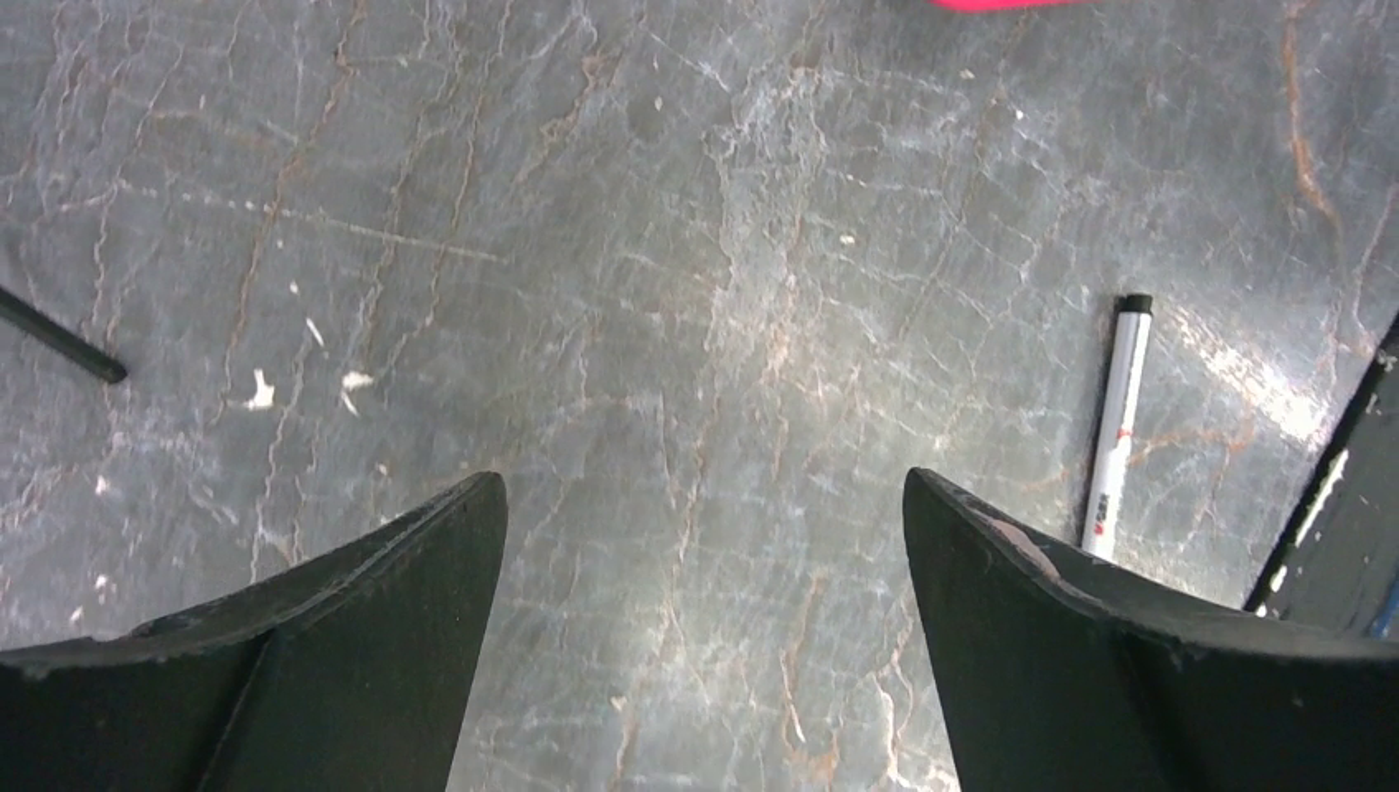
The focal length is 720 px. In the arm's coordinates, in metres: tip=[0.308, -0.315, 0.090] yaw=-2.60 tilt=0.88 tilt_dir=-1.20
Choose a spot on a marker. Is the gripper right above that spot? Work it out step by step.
Marker: at (1134, 309)
Where the gripper would land: (652, 452)
Error right in the picture ≈ 0.176 m
Error up in the picture ≈ 0.048 m
Picture right, in the arm's axes = (cos(yaw), sin(yaw)) = (cos(-2.60), sin(-2.60)) = (-0.857, -0.516)
Picture up, in the arm's axes = (-sin(yaw), cos(yaw)) = (0.516, -0.857)
Move = error right × picture right + error up × picture up = 0.176 × (-0.857, -0.516) + 0.048 × (0.516, -0.857) = (-0.126, -0.132) m
Target = tip + move = (0.308, -0.315) + (-0.126, -0.132) = (0.182, -0.447) m
Distance to move = √((-0.126)² + (-0.132)²) = 0.182 m
Lined up (within 0.02 m)? 0.182 ≥ 0.02, so no
